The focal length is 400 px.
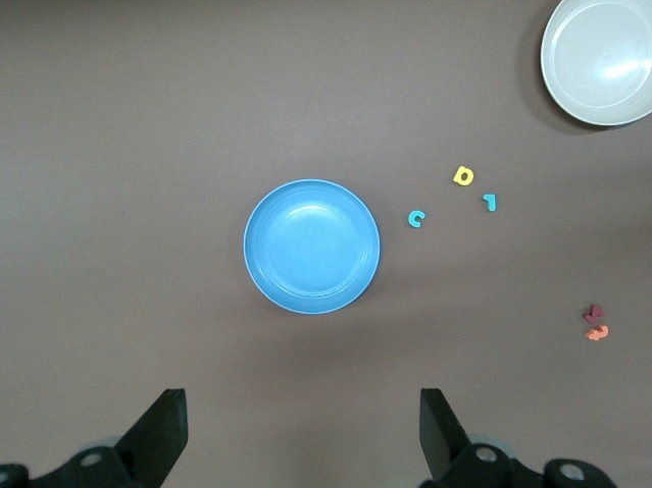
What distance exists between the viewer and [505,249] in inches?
23.19

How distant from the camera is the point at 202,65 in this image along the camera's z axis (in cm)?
57.0

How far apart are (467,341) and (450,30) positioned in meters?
0.459

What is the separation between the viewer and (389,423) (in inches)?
24.68

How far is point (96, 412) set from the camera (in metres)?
0.639

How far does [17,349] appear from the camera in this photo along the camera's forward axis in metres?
0.630

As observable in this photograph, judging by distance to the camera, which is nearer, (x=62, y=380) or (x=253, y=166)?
(x=253, y=166)

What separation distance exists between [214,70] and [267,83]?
7.8 centimetres

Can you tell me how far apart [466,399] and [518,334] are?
13.2 cm

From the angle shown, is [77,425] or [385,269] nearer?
[385,269]

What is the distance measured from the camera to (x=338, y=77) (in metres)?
0.566

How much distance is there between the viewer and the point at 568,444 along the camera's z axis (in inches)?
24.52

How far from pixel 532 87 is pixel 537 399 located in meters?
0.477

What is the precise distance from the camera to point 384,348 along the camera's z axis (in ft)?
2.010

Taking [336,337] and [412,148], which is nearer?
[412,148]

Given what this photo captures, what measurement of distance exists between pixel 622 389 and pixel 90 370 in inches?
33.30

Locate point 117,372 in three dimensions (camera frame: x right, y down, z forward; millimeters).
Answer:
(-333, 206, 630)

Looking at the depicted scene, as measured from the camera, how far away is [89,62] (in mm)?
574

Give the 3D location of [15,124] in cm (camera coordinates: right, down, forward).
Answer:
(-46.0, -17.7, 58.7)

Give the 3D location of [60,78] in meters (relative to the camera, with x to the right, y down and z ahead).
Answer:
(-0.387, -0.241, 0.578)

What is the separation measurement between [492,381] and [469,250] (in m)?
0.214
